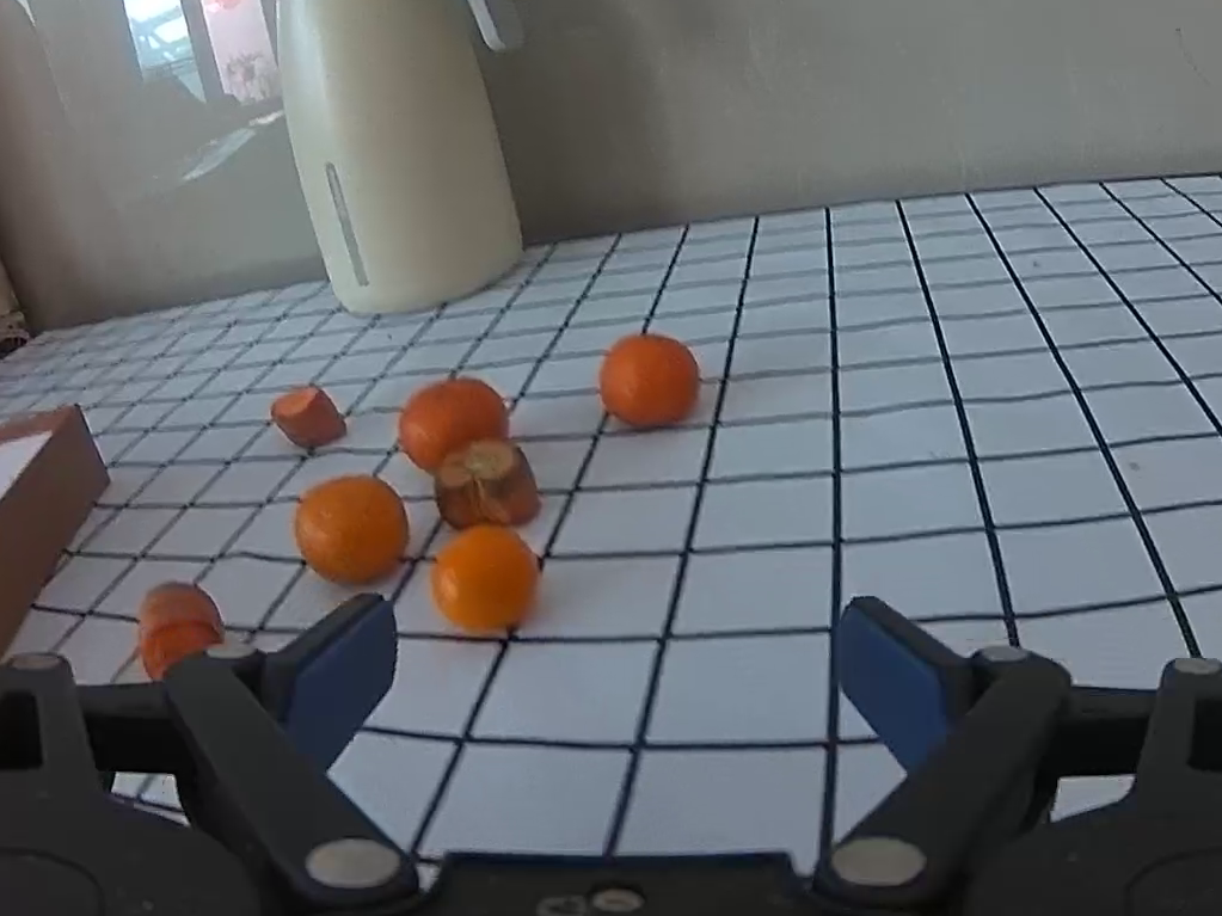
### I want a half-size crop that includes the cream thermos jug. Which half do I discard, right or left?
right

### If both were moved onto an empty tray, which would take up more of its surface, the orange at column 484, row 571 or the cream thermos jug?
the cream thermos jug

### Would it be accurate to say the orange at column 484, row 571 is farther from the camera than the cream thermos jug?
no

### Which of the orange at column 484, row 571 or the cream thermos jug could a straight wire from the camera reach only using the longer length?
the cream thermos jug

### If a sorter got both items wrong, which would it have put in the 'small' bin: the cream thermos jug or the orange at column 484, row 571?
the cream thermos jug

